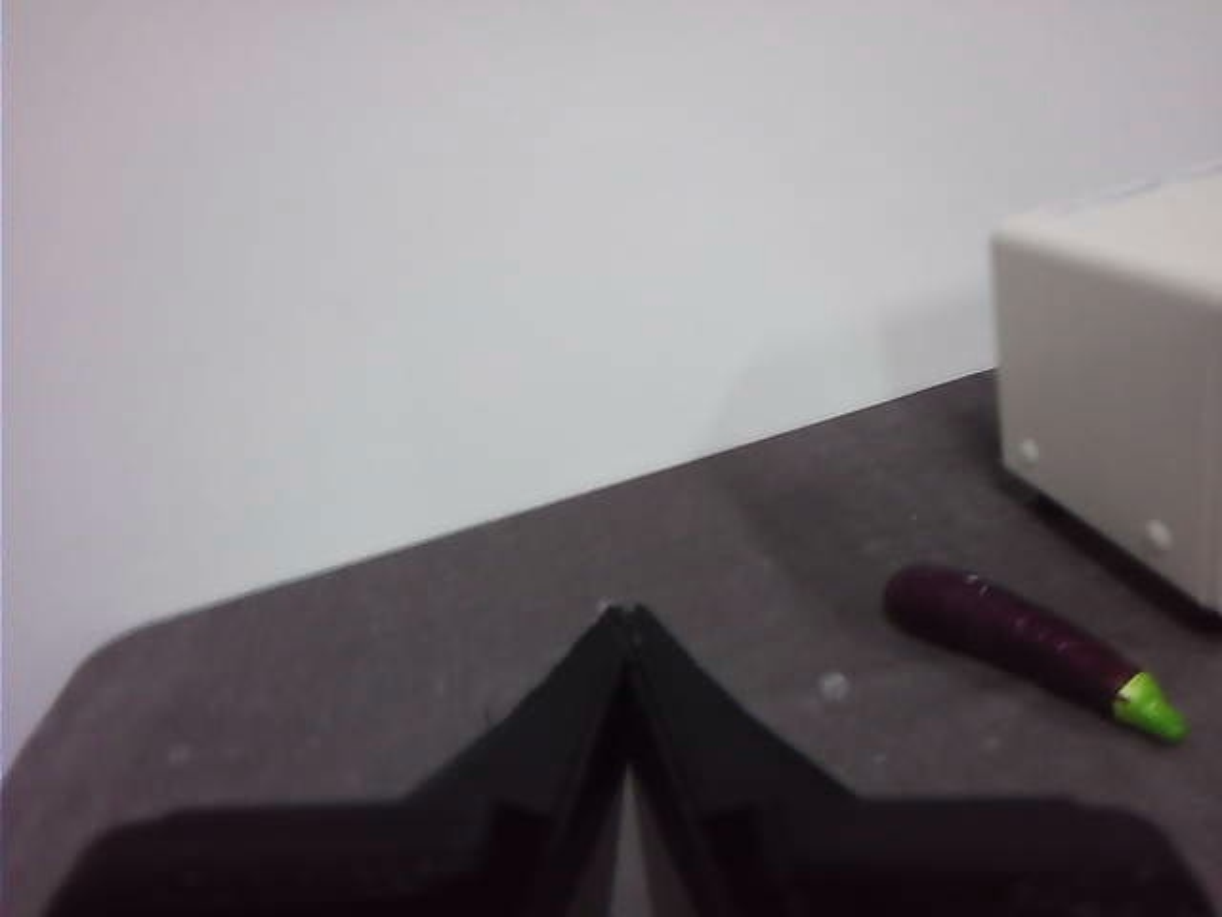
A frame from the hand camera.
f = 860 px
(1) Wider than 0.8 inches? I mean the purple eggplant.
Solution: Yes
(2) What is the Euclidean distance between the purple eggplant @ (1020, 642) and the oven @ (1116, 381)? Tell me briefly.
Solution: About 6 inches.
